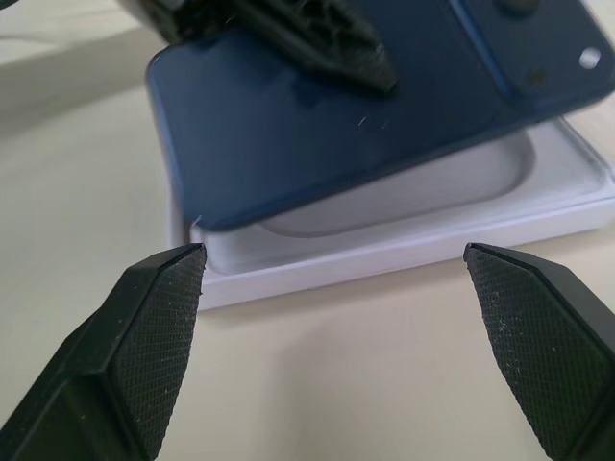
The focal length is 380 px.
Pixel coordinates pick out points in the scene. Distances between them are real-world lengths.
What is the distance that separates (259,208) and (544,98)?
4.05 inches

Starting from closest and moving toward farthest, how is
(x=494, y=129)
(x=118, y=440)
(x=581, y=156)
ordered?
(x=118, y=440) < (x=494, y=129) < (x=581, y=156)

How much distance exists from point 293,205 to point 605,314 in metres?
0.09

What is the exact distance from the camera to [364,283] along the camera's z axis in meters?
0.15

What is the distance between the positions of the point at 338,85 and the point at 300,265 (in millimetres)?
70

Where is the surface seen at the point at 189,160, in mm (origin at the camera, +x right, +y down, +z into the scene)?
(-39, -24, 132)

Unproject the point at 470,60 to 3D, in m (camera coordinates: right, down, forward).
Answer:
(0.059, -0.059, 0.132)

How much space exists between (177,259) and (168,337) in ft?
0.06

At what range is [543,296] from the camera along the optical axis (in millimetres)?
70

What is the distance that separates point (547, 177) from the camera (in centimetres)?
17.8

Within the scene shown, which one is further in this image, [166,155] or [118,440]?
[166,155]

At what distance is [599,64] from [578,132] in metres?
0.08

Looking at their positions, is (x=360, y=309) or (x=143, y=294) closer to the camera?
(x=143, y=294)

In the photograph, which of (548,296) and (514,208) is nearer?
(548,296)

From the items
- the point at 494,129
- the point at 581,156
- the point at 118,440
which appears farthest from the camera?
the point at 581,156

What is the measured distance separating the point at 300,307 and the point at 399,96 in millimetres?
86

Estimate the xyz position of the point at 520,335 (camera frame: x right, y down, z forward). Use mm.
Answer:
(44, 22, 77)

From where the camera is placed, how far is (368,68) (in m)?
0.13

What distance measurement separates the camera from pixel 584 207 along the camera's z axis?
6.58 inches

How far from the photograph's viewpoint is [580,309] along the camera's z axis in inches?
2.52

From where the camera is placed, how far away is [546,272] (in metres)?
0.07

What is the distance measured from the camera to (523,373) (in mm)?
75

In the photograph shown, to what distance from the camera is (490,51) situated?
132 millimetres
